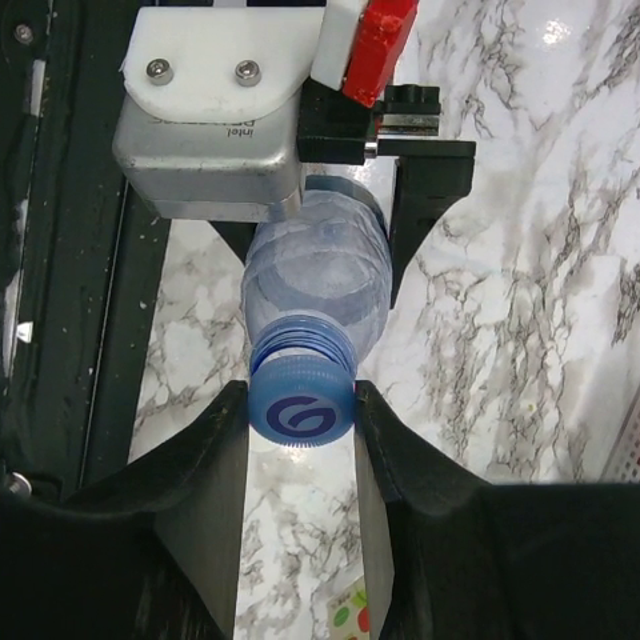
what is distance of the blue cap to the camera
(in cm) Round it. Number only.
14

what is distance of the bottle to the camera
(in cm) Round it. Number only.
19

Give your best guess for how wide the bottle is. (in cm) Round it. Number only.
6

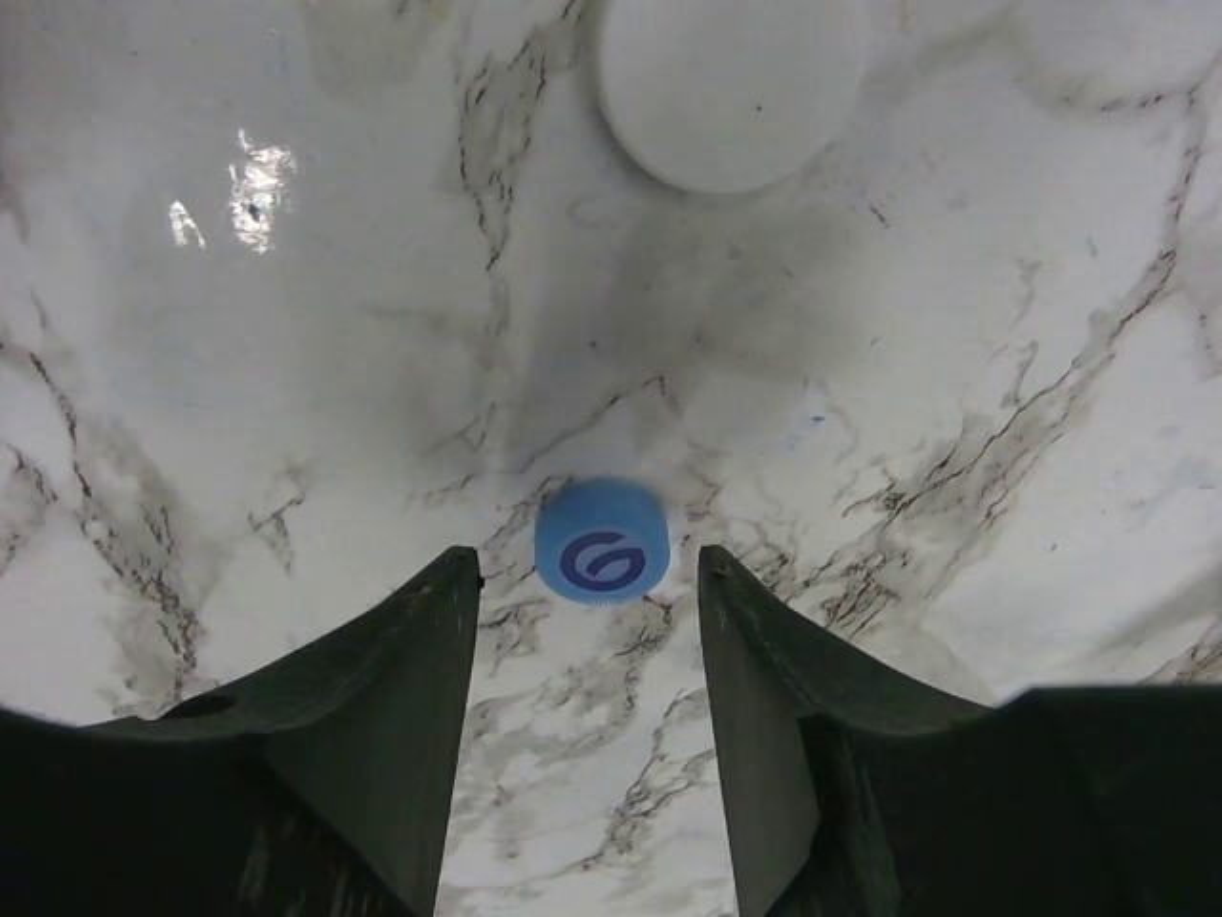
what is distance of the blue cap to the camera
(in cm) Round it. Number only.
17

Give your best guess for how wide the blue cap is. (in cm) Round it. Number only.
3

